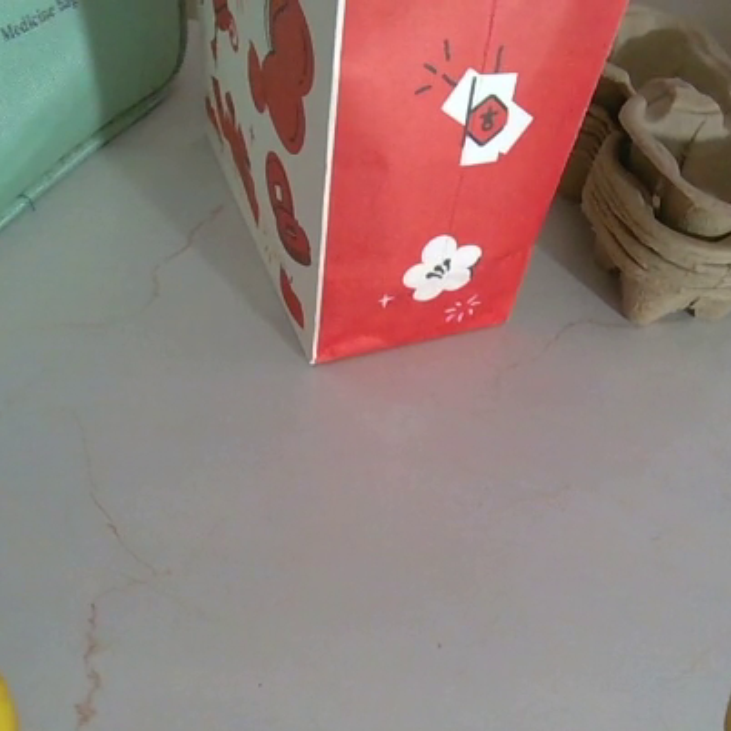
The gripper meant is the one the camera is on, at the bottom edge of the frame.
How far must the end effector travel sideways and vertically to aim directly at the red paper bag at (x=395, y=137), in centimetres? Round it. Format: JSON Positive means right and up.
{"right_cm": 1, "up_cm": 6}
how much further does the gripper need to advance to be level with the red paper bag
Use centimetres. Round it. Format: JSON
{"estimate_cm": 21}
